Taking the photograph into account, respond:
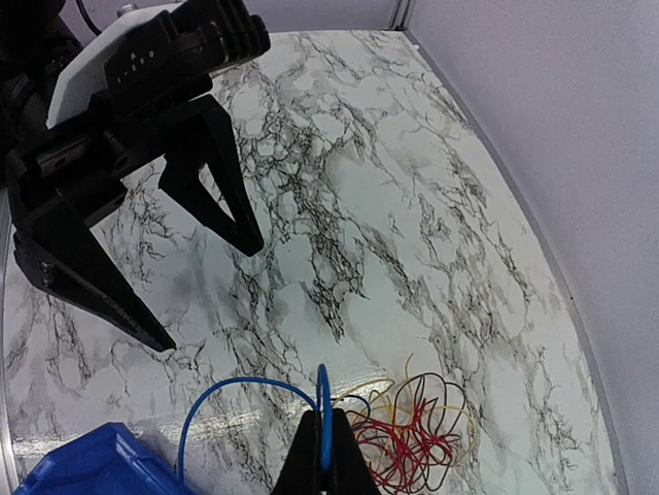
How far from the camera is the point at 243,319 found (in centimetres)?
34.5

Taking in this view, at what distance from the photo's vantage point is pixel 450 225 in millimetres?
431

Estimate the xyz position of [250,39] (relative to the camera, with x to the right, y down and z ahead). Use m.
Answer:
(-0.020, -0.058, 0.088)

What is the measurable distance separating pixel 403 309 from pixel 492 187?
246 millimetres

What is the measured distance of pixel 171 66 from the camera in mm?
80

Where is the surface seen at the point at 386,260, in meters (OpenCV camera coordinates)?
(0.074, 0.018, 0.396)

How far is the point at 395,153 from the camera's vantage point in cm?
47.2

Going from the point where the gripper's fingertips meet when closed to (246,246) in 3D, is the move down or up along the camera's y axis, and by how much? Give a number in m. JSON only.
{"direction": "up", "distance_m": 0.050}

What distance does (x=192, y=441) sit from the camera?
0.927ft

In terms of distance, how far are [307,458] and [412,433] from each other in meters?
0.297

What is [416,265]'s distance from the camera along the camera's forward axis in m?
0.398

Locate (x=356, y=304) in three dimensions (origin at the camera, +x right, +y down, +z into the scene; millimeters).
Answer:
(38, 63, 368)

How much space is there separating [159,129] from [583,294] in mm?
527

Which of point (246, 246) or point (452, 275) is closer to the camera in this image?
point (246, 246)

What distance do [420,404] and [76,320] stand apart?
37.3 cm

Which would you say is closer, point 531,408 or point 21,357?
point 21,357

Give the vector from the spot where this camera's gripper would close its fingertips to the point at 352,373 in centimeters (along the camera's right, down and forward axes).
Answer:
(3.0, 7.6, 24.1)

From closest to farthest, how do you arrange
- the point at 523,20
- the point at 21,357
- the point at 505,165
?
the point at 21,357 → the point at 523,20 → the point at 505,165

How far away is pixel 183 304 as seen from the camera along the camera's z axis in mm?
341

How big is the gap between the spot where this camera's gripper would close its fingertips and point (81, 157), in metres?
0.141

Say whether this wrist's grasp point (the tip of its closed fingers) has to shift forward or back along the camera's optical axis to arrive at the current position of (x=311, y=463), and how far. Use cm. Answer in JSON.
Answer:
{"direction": "back", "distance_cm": 2.7}

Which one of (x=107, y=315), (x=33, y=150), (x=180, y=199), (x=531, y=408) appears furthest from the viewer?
(x=531, y=408)

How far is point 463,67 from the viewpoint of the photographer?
547mm

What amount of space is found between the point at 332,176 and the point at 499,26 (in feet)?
1.210

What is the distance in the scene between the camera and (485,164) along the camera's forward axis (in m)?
0.493

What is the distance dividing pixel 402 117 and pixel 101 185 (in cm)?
45.8

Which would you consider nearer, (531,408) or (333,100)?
(531,408)
